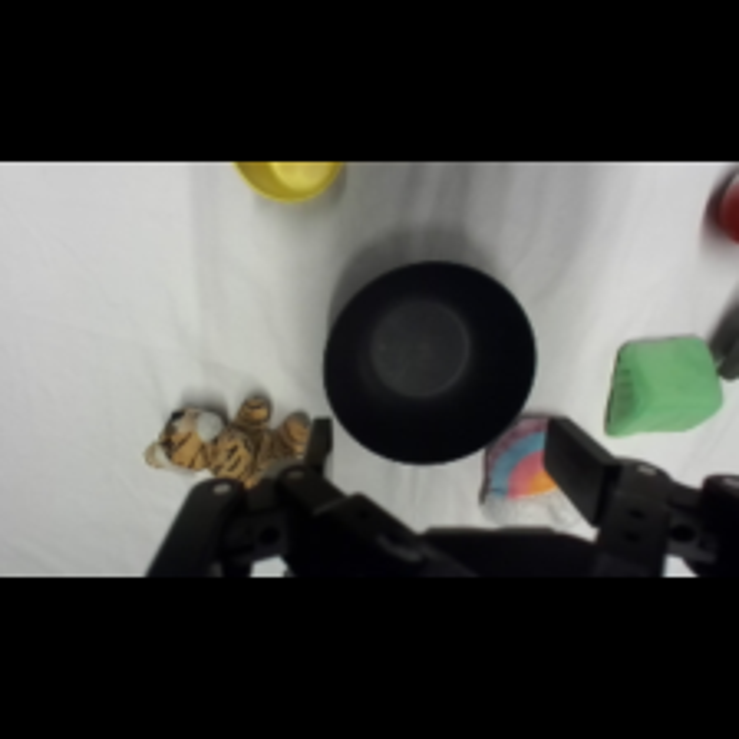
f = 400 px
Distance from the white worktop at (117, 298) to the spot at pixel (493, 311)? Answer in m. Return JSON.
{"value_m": 0.343}
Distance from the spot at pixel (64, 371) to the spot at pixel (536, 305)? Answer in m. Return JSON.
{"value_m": 0.463}
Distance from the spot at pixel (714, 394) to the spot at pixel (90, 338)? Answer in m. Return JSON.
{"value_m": 0.595}
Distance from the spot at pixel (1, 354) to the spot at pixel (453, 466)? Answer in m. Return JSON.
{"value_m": 0.466}
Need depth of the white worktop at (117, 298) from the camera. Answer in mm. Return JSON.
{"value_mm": 371}
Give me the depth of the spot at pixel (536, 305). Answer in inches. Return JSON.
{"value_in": 14.9}
